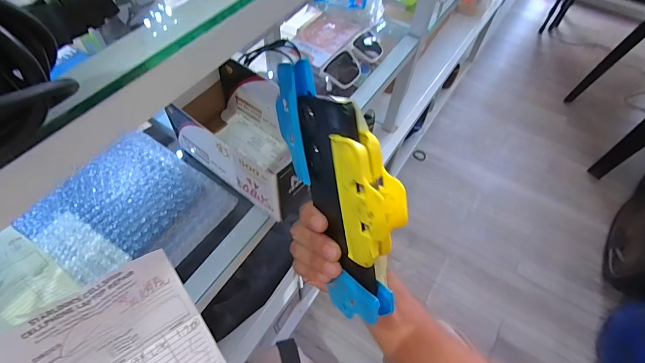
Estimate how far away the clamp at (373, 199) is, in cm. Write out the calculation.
Edge pixels: (361, 130), (381, 256)
Real span ~ 8.8 cm
Span in pixels = sqrt((381 - 361)**2 + (256 - 130)**2) = 128 px
Focal length ~ 340 px
Depth = focal length * real span / span in pixels = 340 * 8.8 / 128 = 23.4 cm
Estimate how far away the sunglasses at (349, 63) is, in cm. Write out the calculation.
Edge pixels: (376, 38), (331, 84)
Real span ~ 10.7 cm
Span in pixels = sqrt((376 - 331)**2 + (84 - 38)**2) = 64 px
Depth = focal length * real span / span in pixels = 340 * 10.7 / 64 = 56.8 cm
